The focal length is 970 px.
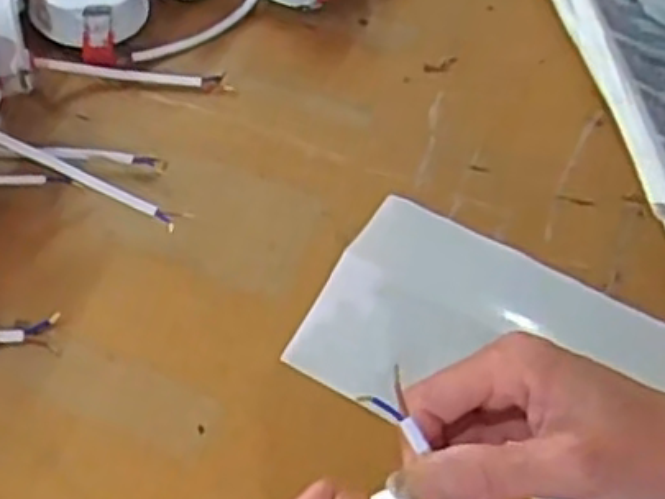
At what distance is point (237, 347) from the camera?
47.4 cm

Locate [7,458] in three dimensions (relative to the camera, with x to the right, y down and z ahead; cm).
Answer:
(-14.5, 9.4, 42.7)

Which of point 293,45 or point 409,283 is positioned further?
point 293,45

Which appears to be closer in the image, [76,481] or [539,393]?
[539,393]

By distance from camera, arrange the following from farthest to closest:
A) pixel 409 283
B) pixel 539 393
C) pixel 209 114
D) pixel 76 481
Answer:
1. pixel 209 114
2. pixel 409 283
3. pixel 76 481
4. pixel 539 393

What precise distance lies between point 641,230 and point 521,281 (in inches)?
3.42

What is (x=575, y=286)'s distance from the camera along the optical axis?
0.515 meters

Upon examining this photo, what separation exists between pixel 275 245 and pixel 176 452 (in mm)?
122

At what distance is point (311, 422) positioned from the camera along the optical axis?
45.8cm

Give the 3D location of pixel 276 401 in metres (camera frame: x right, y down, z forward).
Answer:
(-0.027, 0.072, 0.462)

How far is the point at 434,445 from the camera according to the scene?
14.01 inches

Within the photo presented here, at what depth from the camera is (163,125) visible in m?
0.558

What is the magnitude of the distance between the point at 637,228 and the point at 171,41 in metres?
0.298

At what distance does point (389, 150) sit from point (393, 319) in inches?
4.43

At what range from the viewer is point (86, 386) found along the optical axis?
0.451 metres

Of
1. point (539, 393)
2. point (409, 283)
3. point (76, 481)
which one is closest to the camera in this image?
point (539, 393)

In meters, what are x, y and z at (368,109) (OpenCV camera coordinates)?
(0.021, -0.083, 0.572)

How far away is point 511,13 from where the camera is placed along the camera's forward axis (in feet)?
2.115

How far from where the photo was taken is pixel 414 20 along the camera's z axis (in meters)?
0.629

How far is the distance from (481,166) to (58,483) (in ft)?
0.949

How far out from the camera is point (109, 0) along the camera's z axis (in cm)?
57.3

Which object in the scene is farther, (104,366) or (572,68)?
(572,68)

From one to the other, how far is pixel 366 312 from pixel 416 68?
0.192 metres
